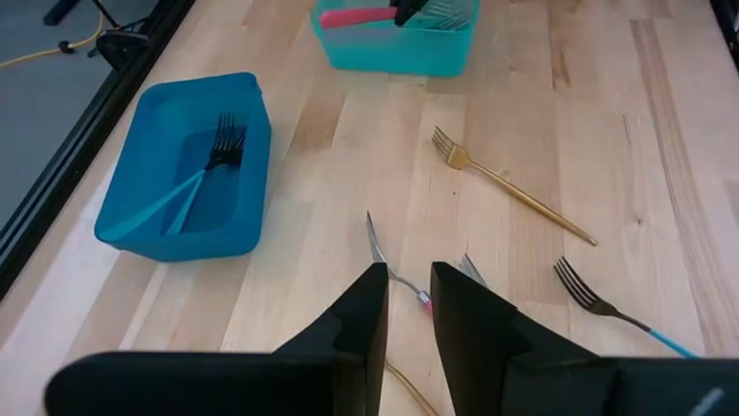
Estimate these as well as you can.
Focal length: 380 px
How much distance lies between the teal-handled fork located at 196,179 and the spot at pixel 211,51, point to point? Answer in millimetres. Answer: Best guess: 248 millimetres.
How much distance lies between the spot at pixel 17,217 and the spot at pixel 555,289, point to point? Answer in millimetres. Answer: Best guess: 544 millimetres.
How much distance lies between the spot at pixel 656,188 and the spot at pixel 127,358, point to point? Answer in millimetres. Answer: Best guess: 422 millimetres.
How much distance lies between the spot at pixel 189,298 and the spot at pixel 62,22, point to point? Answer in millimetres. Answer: Best guess: 2915 millimetres.
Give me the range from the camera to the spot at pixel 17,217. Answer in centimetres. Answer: 39.7 centimetres, roughly.
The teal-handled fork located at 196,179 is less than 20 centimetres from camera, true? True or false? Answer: False.
